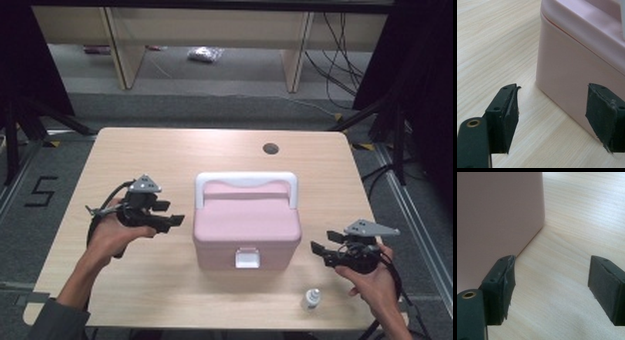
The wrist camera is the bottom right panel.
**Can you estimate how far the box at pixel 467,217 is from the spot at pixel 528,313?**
102 millimeters

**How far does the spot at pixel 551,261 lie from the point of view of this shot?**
182 millimeters

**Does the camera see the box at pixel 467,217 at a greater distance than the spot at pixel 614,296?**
Yes

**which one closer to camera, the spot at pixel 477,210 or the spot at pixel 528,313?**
The spot at pixel 477,210

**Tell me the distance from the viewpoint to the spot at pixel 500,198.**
108 millimeters

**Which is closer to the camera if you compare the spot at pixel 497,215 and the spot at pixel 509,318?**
The spot at pixel 497,215

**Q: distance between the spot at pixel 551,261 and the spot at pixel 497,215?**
86 millimeters

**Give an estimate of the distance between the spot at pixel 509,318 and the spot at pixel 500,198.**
109 millimeters

